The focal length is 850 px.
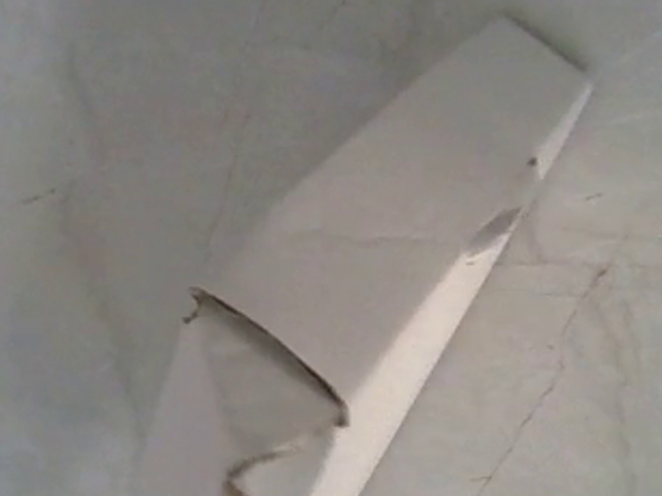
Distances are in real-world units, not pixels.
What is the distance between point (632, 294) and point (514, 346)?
0.133ft

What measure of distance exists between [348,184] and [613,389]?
0.15 metres

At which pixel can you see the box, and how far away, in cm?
[363, 296], 12.1 cm

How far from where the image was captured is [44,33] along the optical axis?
0.882ft

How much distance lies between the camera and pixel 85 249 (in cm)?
31.4

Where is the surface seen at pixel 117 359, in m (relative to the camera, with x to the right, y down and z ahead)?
(-0.087, 0.045, 0.341)

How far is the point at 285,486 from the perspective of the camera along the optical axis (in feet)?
0.35

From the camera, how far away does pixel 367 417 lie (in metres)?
0.12

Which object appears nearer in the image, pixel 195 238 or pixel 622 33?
pixel 622 33

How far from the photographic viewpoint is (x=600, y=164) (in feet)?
0.72

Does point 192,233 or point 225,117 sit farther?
point 192,233

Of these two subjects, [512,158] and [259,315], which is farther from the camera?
[512,158]

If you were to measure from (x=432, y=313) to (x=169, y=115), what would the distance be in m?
0.16

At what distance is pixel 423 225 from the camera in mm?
138

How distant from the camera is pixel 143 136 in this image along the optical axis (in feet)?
0.90

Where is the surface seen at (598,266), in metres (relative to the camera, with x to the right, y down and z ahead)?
(0.073, 0.005, 0.235)

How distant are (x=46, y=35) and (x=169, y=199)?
0.06m

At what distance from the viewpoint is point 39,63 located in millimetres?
276
